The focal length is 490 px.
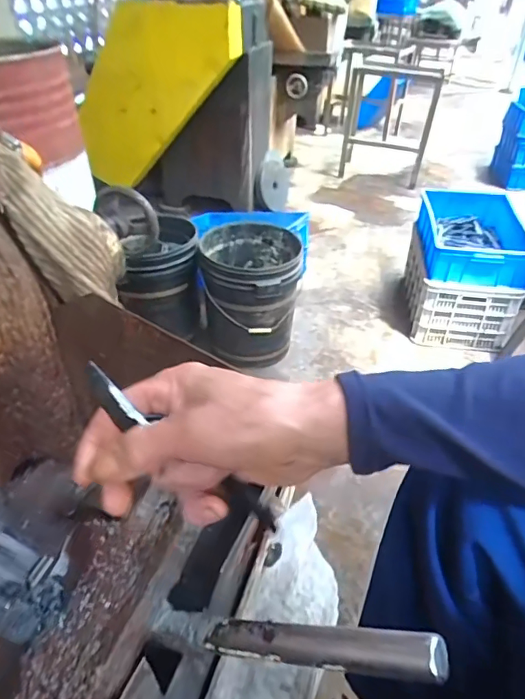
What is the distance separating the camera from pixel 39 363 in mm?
511

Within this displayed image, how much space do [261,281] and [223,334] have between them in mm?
318

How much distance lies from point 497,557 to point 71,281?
44.3 centimetres

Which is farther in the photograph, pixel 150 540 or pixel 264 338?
pixel 264 338

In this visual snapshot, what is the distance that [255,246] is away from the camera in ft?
6.403

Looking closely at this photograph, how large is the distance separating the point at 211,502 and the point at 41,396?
1.123 feet

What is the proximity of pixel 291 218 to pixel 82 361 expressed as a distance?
195.2cm

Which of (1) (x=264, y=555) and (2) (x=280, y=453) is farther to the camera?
(1) (x=264, y=555)

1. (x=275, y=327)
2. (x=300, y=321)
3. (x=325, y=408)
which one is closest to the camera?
(x=325, y=408)

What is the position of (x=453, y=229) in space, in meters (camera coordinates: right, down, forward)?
(0.837, -0.526, 2.145)

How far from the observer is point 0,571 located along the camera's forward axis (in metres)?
0.421

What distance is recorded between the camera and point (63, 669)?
283 millimetres

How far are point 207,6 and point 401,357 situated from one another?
5.651ft

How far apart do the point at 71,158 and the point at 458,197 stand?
5.366 feet

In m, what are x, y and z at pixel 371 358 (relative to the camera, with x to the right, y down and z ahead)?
(0.447, 0.035, 2.005)

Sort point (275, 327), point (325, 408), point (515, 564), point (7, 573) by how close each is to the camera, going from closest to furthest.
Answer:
point (325, 408)
point (515, 564)
point (7, 573)
point (275, 327)

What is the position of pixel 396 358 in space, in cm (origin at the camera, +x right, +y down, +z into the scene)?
(55.7, 3.8, 202.6)

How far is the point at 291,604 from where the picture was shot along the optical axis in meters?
0.490

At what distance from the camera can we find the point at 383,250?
2.802 meters

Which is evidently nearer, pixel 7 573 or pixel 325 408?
pixel 325 408

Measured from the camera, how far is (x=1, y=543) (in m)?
0.440

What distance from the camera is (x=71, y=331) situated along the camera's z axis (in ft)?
1.692

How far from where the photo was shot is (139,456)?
10.10 inches
